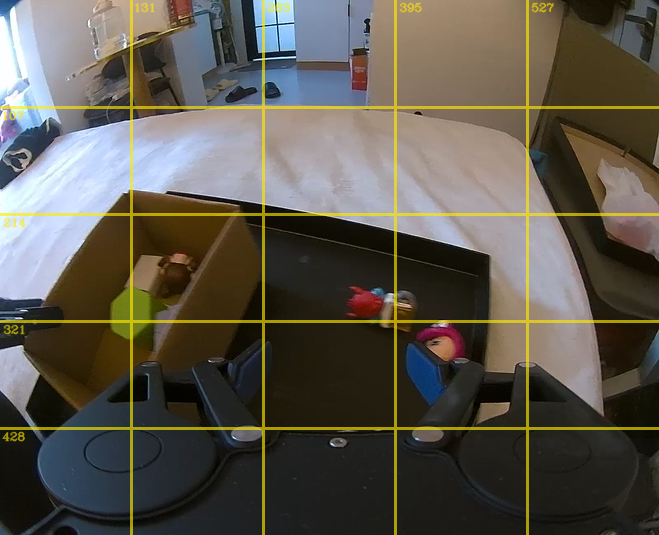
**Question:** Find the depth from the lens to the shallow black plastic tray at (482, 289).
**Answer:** Around 29.4 cm.

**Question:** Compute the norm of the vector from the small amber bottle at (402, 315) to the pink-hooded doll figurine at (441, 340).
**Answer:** Roughly 4.4 cm.

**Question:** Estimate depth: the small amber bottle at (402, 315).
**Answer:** Looks like 27.1 cm.

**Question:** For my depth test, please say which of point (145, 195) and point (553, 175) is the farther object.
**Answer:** Point (553, 175) lies farther out.

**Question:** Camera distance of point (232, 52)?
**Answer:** It's roughly 260.3 cm from the lens.

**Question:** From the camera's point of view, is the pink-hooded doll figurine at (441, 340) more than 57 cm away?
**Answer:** No

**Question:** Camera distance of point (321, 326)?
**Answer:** Roughly 28.9 cm.

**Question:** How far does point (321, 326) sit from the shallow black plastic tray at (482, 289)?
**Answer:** Around 17.0 cm, point to point.

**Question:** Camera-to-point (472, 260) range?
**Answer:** It's roughly 30.6 cm from the lens.

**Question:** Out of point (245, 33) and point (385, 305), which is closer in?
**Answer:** The nearer one is point (385, 305).

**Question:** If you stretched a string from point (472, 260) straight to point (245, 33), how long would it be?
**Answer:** 360.7 cm or so.

